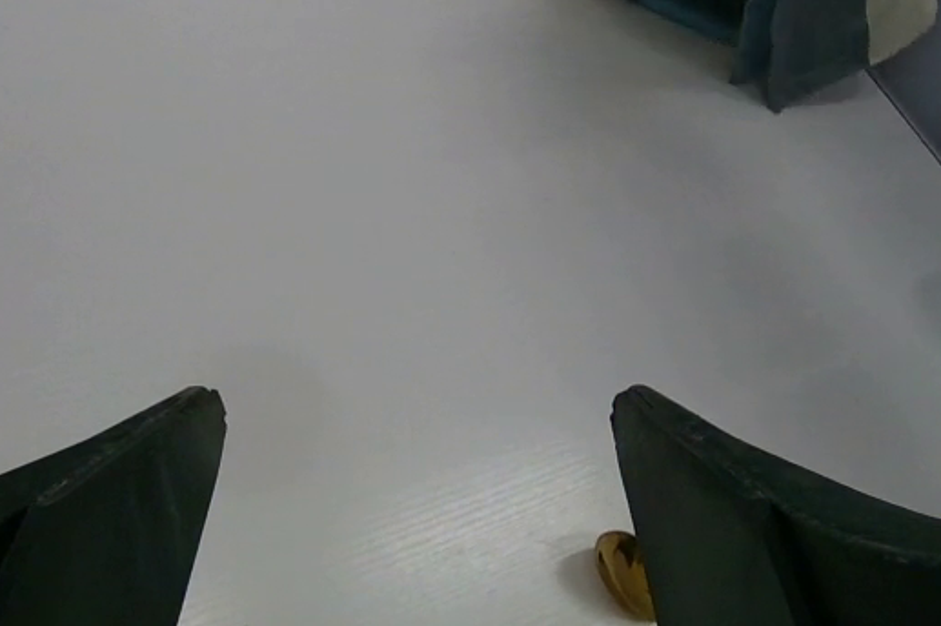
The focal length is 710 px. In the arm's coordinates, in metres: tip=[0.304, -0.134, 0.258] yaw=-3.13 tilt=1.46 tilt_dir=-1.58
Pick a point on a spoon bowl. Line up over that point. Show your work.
Spoon bowl: at (623, 572)
Going straight down, the gripper lands at: (307, 611)
Gap right in the image ≈ 0.162 m
Gap up in the image ≈ 0.023 m
Image right, in the arm's axes = (cos(yaw), sin(yaw)) = (cos(-3.13), sin(-3.13)) = (-1.000, -0.012)
Image up, in the arm's axes = (-sin(yaw), cos(yaw)) = (0.012, -1.000)
Move = gap right · image right + gap up · image up = 0.162 · (-1.000, -0.012) + 0.023 · (0.012, -1.000) = (-0.162, -0.025) m
Goal = tip + move = (0.304, -0.134) + (-0.162, -0.025) = (0.142, -0.159) m
Length of the move = √((-0.162)² + (-0.025)²) = 0.164 m
Lined up before the move (within 0.02 m)? 0.164 ≥ 0.02, so no
